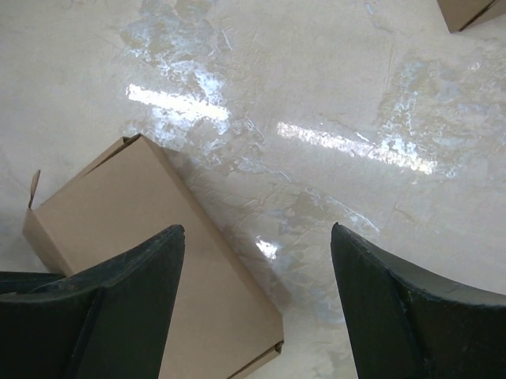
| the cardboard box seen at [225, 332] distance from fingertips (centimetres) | 10 |
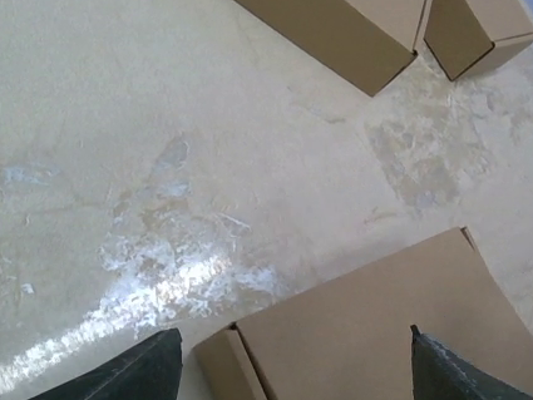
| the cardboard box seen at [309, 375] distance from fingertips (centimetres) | 8 |
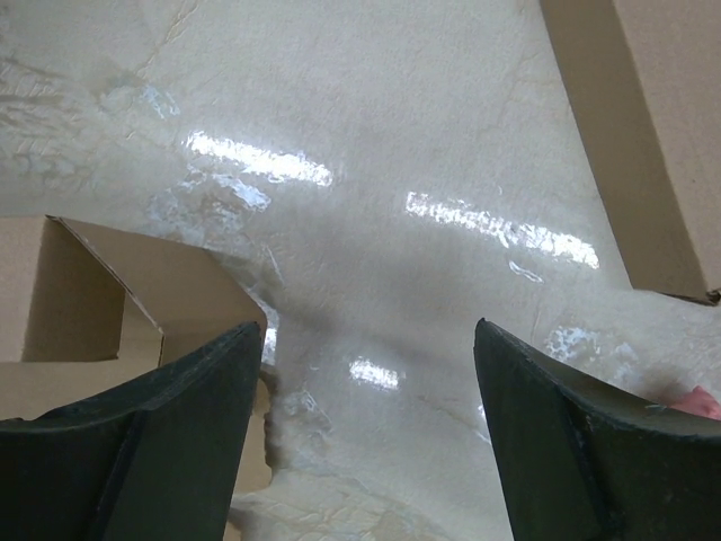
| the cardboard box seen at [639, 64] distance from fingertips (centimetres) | 13 |
